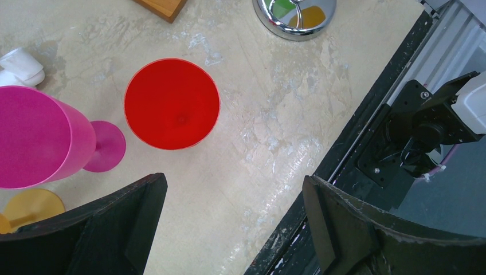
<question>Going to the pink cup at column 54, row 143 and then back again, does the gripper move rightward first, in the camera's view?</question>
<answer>No</answer>
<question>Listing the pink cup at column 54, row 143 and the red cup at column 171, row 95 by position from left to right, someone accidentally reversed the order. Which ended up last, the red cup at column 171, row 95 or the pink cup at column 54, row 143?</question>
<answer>The pink cup</answer>
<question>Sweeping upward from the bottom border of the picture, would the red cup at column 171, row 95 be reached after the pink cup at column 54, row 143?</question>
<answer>Yes</answer>
